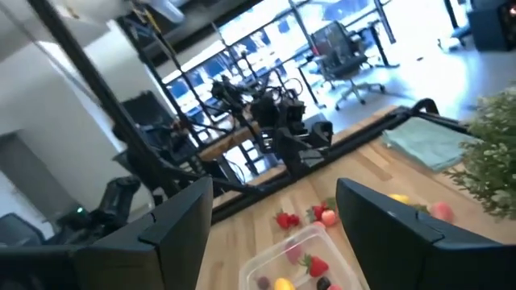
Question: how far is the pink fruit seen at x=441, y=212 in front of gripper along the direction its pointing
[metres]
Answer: ~0.258 m

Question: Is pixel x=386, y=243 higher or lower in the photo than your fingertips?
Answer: lower

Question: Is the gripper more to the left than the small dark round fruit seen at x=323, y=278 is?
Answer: yes

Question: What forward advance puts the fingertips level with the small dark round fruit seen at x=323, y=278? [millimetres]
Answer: ~231 mm

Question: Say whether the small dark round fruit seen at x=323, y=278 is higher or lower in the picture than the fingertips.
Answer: lower

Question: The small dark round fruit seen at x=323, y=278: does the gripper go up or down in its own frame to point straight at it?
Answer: down

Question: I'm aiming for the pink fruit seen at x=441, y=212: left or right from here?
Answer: right

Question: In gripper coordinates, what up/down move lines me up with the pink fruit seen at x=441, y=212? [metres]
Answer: down: 0.192 m

